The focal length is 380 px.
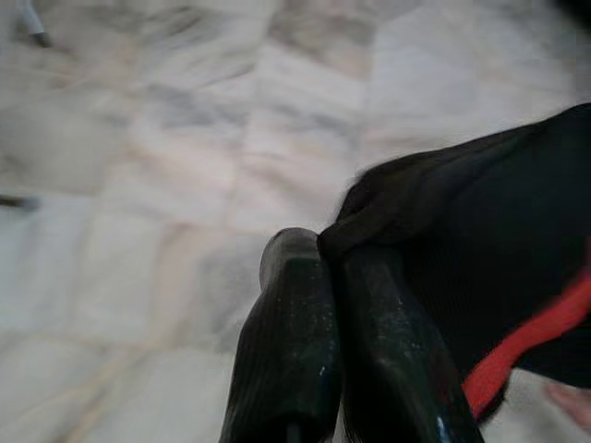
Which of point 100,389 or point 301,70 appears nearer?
point 100,389

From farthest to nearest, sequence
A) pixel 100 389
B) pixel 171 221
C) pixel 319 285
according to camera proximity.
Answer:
pixel 171 221 > pixel 100 389 > pixel 319 285

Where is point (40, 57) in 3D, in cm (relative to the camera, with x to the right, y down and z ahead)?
(-63.1, -39.2, 89.5)

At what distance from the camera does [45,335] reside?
70.0 cm

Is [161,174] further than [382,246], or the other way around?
[161,174]

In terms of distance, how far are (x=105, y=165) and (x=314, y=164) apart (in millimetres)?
465

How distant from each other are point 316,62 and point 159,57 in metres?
0.409

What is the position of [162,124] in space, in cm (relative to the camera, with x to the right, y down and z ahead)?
(-32.2, -22.2, 86.3)

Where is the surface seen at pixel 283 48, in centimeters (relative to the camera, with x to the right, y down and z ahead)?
(-4.6, -47.0, 102.0)

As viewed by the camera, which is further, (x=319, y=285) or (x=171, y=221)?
(x=171, y=221)

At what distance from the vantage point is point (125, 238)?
77.3 cm

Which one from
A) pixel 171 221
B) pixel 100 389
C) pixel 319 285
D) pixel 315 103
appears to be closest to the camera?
pixel 319 285

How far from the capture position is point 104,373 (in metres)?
0.667

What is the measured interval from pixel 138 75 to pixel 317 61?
46.1 centimetres

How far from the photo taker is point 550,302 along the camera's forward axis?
10.1cm

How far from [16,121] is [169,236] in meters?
0.445

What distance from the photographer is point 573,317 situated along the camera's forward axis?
0.352 feet

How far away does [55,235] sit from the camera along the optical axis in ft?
2.517

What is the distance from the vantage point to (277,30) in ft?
3.435

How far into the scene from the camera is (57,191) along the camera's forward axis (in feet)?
2.591

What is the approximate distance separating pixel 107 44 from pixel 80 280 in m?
0.601

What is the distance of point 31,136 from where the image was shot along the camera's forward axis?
819mm

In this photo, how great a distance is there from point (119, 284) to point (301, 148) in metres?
0.496
